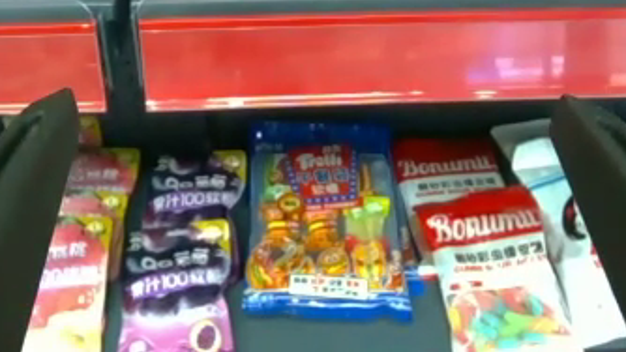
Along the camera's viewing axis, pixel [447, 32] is 0.25 m out.
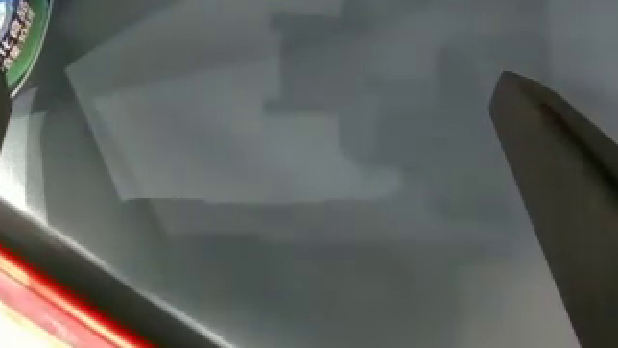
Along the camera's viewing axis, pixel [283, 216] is 0.14 m out.
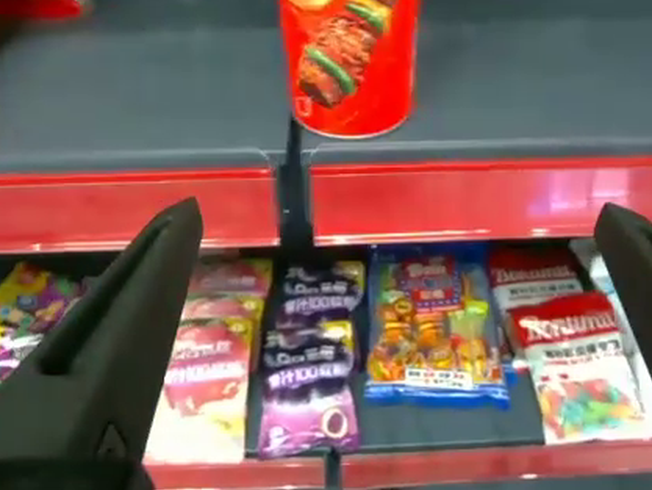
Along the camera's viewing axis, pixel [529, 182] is 0.23 m out.
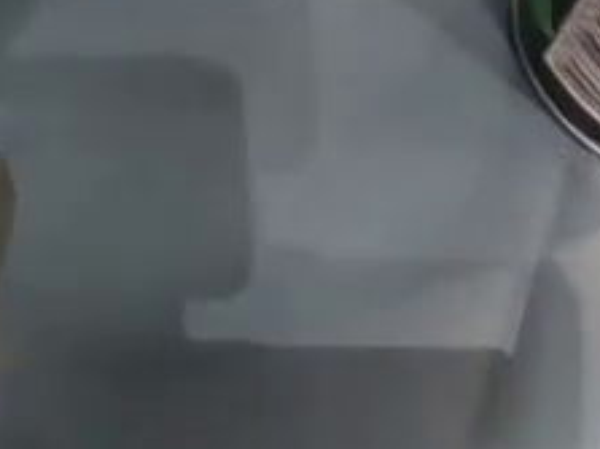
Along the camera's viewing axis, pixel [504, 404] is 0.15 m out.
